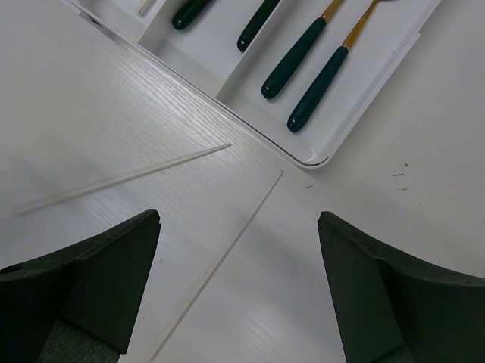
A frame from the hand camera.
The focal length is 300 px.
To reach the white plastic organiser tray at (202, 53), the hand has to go left.
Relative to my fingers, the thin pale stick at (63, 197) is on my left.
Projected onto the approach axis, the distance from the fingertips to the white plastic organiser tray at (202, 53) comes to 18.1 centimetres.
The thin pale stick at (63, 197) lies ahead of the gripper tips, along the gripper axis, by 9.4 centimetres.
